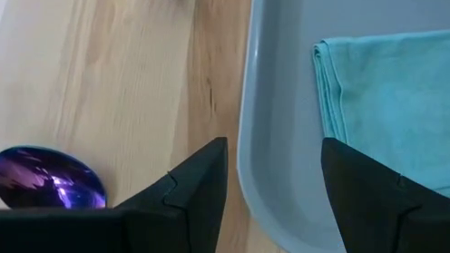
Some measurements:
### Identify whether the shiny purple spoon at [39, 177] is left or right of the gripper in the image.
left

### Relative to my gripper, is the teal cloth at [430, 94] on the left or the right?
right

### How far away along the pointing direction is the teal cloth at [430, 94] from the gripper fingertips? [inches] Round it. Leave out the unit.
4

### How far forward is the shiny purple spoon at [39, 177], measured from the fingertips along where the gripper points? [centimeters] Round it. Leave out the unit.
4

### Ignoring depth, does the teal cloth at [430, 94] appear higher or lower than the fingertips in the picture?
higher

